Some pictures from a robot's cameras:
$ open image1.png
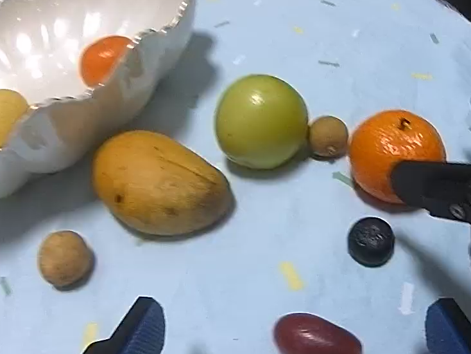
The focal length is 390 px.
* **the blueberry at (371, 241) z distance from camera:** 0.16 meters.
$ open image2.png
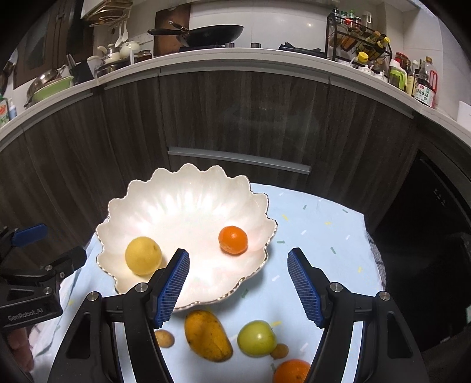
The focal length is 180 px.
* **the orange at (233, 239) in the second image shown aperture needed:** 0.04 meters.
